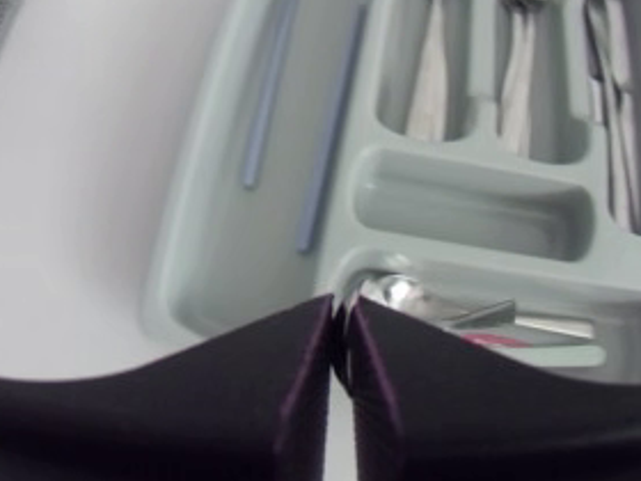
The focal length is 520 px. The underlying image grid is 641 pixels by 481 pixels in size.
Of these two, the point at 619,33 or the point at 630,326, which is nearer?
the point at 630,326

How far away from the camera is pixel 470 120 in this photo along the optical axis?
0.257 m

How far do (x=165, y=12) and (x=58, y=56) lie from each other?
9.0cm

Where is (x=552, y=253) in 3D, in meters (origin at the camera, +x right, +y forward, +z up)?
(0.127, 0.266, -0.010)

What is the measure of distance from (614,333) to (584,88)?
0.150 m

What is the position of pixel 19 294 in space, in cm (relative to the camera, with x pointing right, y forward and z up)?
(-18.7, 28.6, -3.9)

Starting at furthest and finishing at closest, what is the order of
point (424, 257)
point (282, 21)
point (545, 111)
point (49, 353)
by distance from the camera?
point (282, 21) > point (545, 111) > point (49, 353) > point (424, 257)

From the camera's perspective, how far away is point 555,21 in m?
0.310

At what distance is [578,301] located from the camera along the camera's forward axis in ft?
0.827

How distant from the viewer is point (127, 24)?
13.47 inches

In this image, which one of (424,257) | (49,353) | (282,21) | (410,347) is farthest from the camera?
(282,21)

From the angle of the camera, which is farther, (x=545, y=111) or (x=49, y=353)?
(x=545, y=111)

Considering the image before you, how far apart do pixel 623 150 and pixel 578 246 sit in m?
0.091

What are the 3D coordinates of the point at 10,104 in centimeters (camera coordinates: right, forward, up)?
(-23.2, 32.7, 9.3)

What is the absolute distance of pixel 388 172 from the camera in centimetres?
27.2

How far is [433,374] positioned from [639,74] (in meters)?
0.327

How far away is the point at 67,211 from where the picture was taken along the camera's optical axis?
0.301 metres

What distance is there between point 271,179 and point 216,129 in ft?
0.146

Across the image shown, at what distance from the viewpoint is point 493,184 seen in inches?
10.24

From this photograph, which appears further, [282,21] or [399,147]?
[282,21]

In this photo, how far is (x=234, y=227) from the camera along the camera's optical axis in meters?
0.292

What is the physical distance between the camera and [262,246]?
0.288 meters

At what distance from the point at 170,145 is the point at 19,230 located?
117 mm
